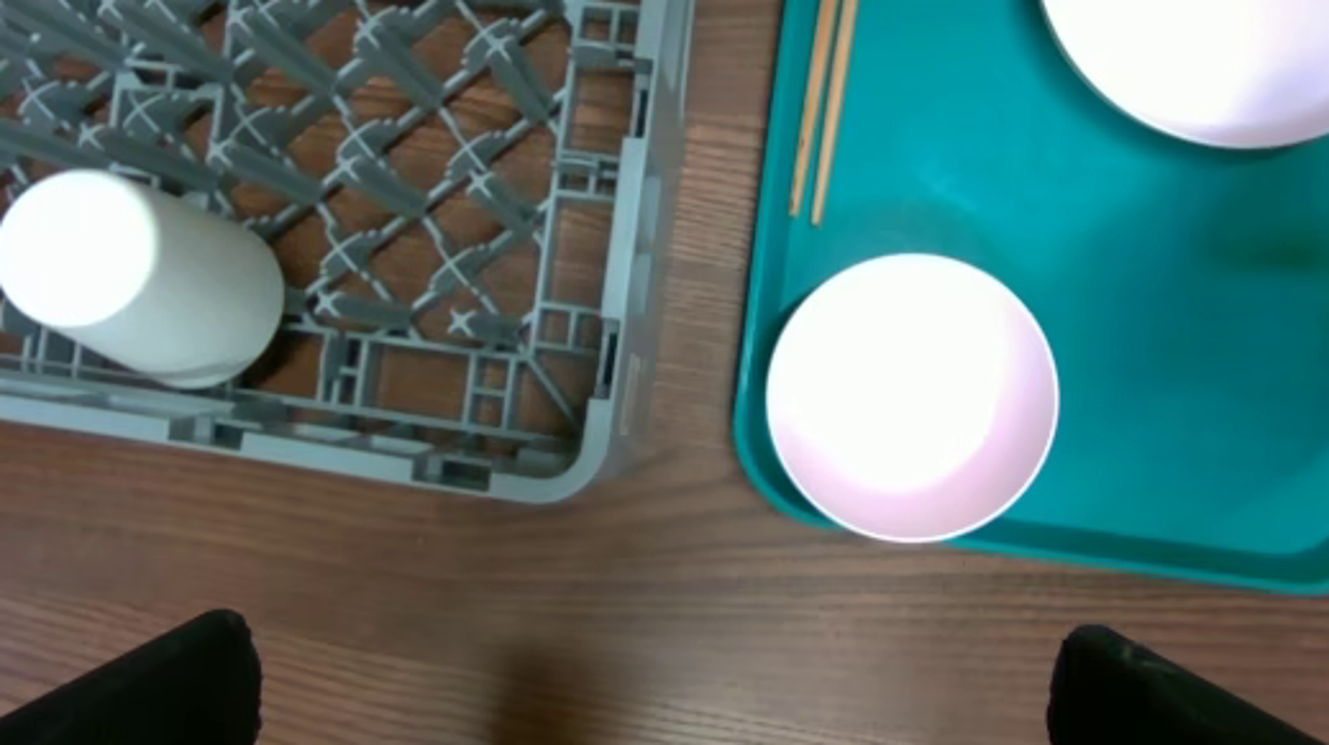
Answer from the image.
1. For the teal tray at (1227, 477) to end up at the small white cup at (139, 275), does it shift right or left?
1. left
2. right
1
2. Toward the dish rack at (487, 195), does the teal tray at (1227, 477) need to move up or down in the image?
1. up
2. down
1
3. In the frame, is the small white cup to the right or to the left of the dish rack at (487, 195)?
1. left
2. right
1
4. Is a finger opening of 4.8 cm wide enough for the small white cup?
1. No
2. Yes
1
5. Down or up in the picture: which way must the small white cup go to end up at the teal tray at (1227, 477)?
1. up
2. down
2
